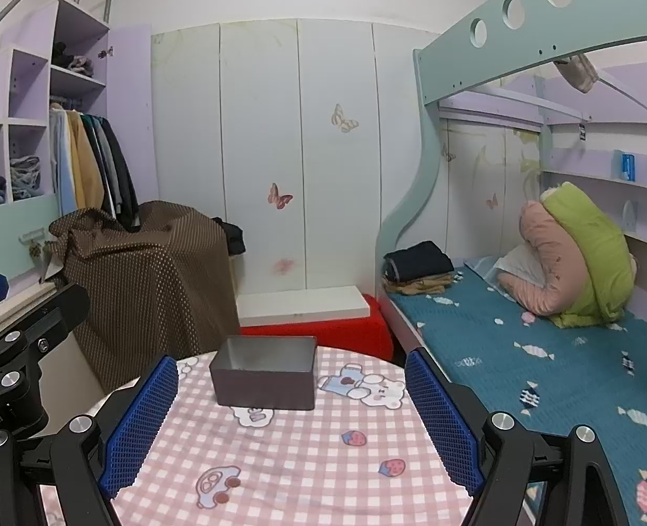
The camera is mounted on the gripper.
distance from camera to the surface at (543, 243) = 124 cm
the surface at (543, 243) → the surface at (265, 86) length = 153 cm
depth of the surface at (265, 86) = 146 cm
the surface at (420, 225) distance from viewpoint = 174 cm
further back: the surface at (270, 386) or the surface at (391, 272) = The surface at (391, 272)
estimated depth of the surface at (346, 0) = 137 cm
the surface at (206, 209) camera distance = 159 cm
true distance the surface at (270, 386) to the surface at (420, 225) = 151 cm
